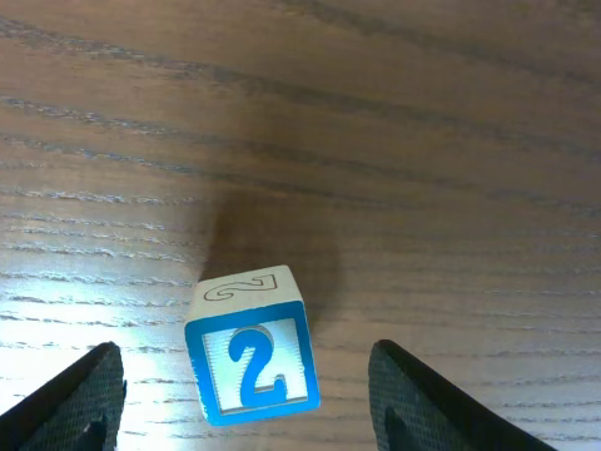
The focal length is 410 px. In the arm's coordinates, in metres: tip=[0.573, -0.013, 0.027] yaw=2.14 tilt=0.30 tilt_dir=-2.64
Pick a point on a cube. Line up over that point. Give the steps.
Cube: at (248, 337)
Where the gripper would land: (239, 365)
Gap right in the picture: about 0.002 m
Gap up in the picture: about 0.007 m
Picture right, in the arm's axes = (cos(yaw), sin(yaw)) = (cos(2.14), sin(2.14)) = (-0.539, 0.842)
Picture up, in the arm's axes = (-sin(yaw), cos(yaw)) = (-0.842, -0.539)
Move = gap right * picture right + gap up * picture up = 0.002 * (-0.539, 0.842) + 0.007 * (-0.842, -0.539) = (-0.007, -0.002) m
Goal = tip + move = (0.573, -0.013) + (-0.007, -0.002) = (0.566, -0.015) m
Distance to move = sqrt((-0.007)^2 + (-0.002)^2) = 0.007 m
Lined up before the move (within 0.02 m)? 0.007 < 0.02, so yes
